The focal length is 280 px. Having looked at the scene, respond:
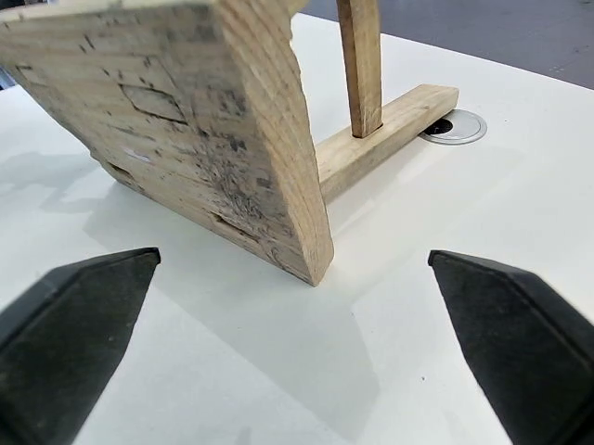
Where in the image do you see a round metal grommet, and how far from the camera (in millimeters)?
(452, 126), 258 millimeters

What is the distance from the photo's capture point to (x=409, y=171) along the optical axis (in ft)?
0.745

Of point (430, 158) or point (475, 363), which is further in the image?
point (430, 158)

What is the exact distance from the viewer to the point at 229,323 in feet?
0.540

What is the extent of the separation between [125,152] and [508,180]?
271mm

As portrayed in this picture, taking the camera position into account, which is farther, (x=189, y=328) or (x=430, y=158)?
(x=430, y=158)

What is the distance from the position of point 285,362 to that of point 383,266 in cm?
8.1

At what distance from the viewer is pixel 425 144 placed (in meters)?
0.247

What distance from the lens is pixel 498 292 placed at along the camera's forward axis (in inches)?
2.65

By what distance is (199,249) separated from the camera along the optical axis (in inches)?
8.06

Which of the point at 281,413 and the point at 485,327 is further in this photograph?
the point at 281,413

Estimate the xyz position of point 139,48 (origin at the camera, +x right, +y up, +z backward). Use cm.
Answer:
(-5.1, 6.2, -9.2)

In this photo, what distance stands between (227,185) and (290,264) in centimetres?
6.1

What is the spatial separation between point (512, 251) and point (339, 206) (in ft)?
0.364

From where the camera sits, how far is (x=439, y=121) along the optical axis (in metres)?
0.265

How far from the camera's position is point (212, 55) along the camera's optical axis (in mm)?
78

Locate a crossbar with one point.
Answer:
[385,130]

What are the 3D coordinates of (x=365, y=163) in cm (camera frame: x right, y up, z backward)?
(5.4, 5.9, -22.2)

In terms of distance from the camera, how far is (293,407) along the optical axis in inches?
5.17
